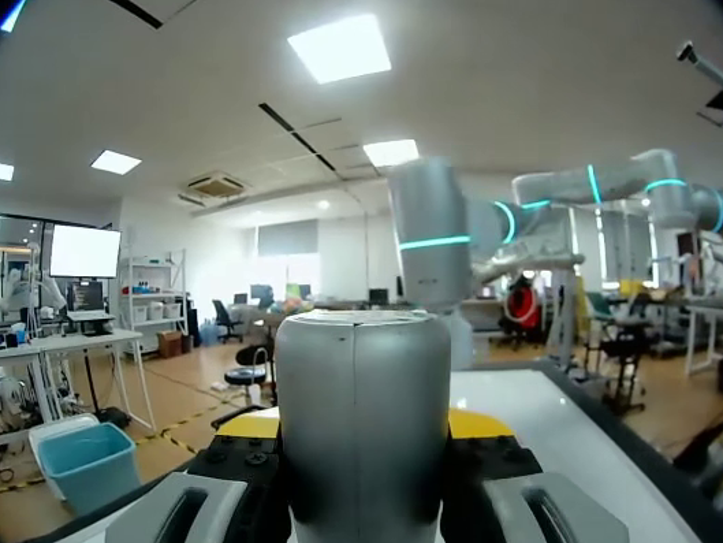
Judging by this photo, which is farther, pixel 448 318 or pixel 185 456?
pixel 185 456

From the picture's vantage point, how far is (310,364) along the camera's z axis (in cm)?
7.1

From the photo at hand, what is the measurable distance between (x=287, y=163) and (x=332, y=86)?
63.55 inches

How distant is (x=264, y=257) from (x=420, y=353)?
5738mm

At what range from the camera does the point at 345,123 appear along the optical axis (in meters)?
2.65

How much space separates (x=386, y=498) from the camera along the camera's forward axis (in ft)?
0.21

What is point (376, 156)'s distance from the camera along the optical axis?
3383 mm

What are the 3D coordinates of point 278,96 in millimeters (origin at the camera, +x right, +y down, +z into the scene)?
(-720, -1507, 2086)

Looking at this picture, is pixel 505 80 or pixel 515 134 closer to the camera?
pixel 505 80

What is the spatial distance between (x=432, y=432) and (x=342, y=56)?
2.17 metres

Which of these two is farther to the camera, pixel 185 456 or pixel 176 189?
pixel 176 189

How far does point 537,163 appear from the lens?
10.443 feet

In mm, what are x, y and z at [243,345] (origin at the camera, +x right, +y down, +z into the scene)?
(-2023, 1243, 4566)

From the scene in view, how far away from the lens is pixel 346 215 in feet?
17.15

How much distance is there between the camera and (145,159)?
259.2cm

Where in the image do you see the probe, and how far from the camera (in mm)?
[364, 456], 65 mm

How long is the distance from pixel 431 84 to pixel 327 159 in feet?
5.82

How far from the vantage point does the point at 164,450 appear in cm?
125.9
